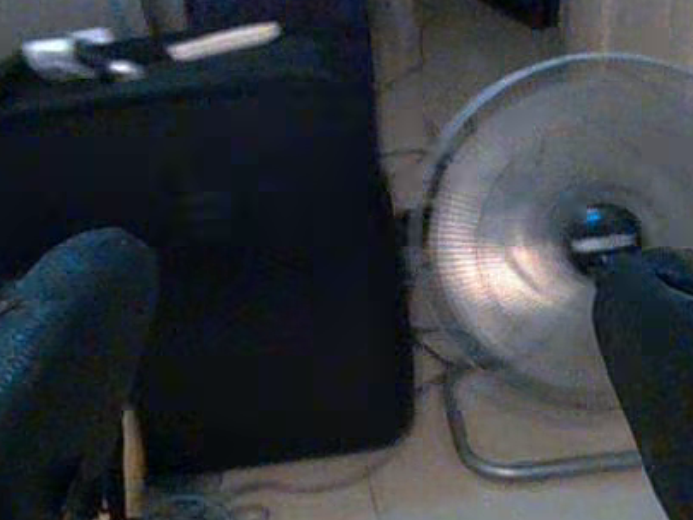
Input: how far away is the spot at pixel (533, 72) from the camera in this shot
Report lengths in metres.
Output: Approximately 0.850 metres
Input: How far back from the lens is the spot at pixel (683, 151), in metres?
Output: Approximately 0.856 metres
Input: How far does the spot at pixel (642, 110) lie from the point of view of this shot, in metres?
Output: Approximately 0.851 metres
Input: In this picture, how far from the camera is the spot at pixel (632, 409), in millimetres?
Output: Approximately 93 millimetres
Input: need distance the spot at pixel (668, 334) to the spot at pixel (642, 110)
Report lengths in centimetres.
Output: Approximately 85.1 centimetres
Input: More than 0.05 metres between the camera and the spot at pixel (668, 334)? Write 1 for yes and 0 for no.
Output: 1
